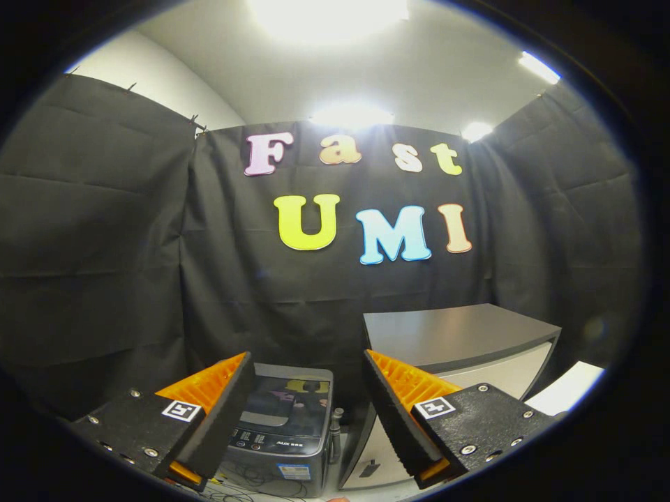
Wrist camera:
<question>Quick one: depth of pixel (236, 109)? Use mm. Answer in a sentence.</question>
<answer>Looking through the camera, pixel (236, 109) is about 2033 mm away.</answer>
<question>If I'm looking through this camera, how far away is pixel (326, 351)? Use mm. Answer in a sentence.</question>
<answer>By my estimate, pixel (326, 351) is 977 mm from the camera.</answer>
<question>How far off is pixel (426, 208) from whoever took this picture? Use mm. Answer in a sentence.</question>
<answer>Pixel (426, 208) appears at a camera distance of 1104 mm.</answer>
